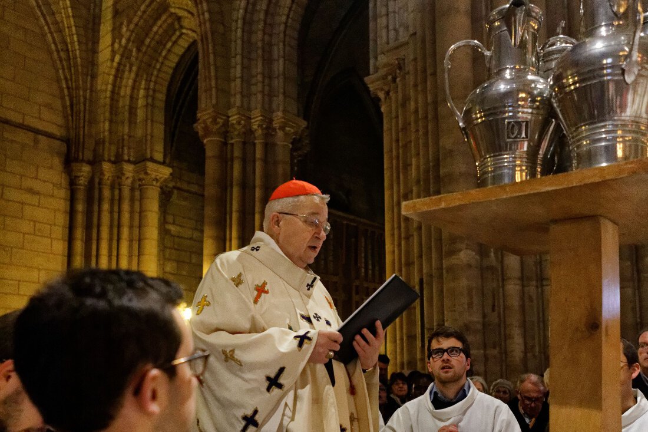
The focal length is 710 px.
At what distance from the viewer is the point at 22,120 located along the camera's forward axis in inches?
493

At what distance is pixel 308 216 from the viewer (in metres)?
3.28

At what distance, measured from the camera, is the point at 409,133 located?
810 centimetres

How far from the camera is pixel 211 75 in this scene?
11594 mm

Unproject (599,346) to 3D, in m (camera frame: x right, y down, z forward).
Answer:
(0.76, 0.36, 1.97)

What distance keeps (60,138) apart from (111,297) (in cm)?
1312

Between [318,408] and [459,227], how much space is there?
1.12 m

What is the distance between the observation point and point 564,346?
2.03 meters

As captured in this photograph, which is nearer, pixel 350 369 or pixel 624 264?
pixel 350 369

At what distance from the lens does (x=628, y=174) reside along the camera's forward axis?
5.65 feet

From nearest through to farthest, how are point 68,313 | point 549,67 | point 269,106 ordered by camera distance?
point 68,313, point 549,67, point 269,106

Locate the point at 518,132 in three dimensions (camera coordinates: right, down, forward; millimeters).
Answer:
(570, -244, 2096)

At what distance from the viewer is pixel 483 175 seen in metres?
2.18

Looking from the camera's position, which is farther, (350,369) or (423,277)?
(423,277)

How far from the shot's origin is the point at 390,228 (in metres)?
8.51

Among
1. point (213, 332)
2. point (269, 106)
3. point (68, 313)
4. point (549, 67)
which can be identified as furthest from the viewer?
point (269, 106)

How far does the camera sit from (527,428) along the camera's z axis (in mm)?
4633

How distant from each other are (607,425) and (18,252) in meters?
11.7

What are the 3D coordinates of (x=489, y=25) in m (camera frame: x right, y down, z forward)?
(0.55, -0.63, 2.38)

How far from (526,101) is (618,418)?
95 cm

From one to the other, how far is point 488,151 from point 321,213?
1.27m

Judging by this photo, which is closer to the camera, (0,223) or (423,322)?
(423,322)

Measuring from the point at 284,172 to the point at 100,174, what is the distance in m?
4.15
